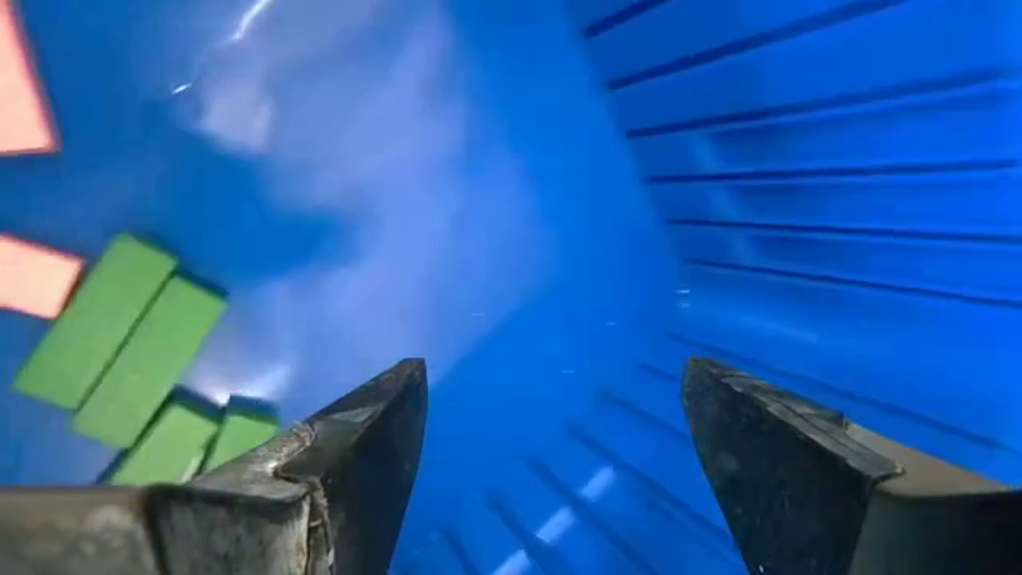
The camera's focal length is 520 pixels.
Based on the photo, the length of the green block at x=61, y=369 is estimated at 3 in.
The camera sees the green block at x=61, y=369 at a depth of 8 in.
